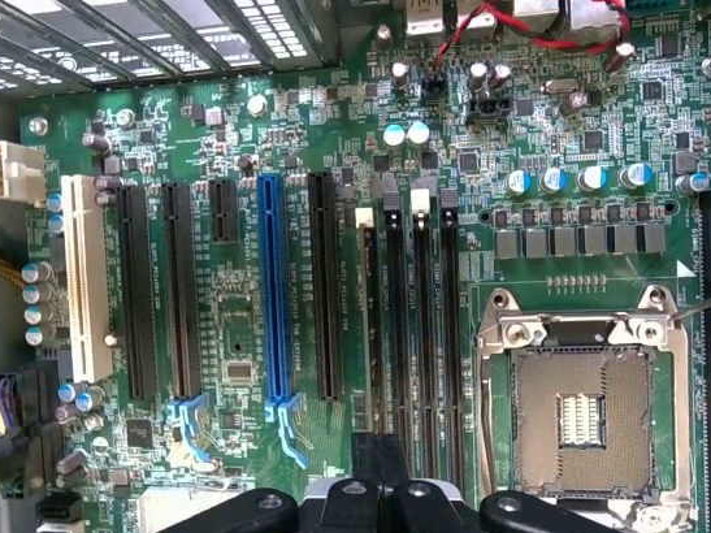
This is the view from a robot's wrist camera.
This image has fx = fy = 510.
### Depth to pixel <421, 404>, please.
approximately 20.6 centimeters

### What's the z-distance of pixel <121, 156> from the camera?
approximately 21.6 centimeters

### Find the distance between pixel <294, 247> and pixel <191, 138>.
approximately 6.4 centimeters

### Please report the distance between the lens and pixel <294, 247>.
approximately 21.0 centimeters

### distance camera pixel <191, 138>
approximately 21.2 centimeters

